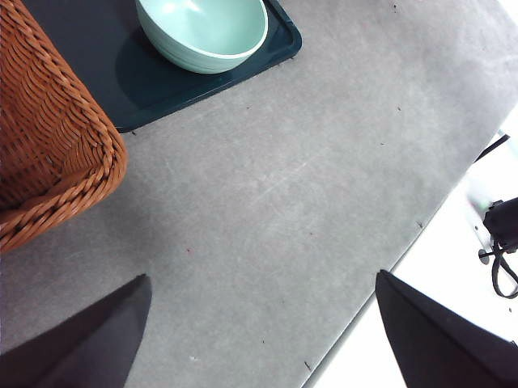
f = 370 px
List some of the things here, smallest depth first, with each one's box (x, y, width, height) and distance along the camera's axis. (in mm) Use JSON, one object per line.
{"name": "brown wicker basket", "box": [0, 0, 127, 252], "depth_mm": 261}
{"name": "dark tray", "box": [25, 0, 277, 133], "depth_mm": 326}
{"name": "mint green bowl", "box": [136, 0, 132, 74], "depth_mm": 377}

